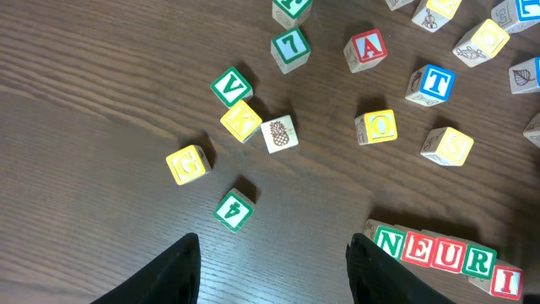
Q1. what depth is the spot at pixel x=89, y=129 at
Reply in plain English.
A1. I'd estimate 0.292 m.

Q2. Estimate the camera's range to the spot at pixel x=260, y=214. Reply in plain English.
A2. The spot at pixel x=260, y=214 sits about 0.293 m away.

Q3. Please estimate how far the spot at pixel x=345, y=156 lies from the spot at pixel x=260, y=214. Reply in plain English.
A3. Looks like 0.110 m.

Q4. What's the z-distance of the spot at pixel x=450, y=16 from the camera? Reply in plain English.
A4. It's roughly 0.272 m from the lens.

Q5. Is the separation between the spot at pixel x=345, y=156 and the camera under 0.15 m? (Y/N)
A5. N

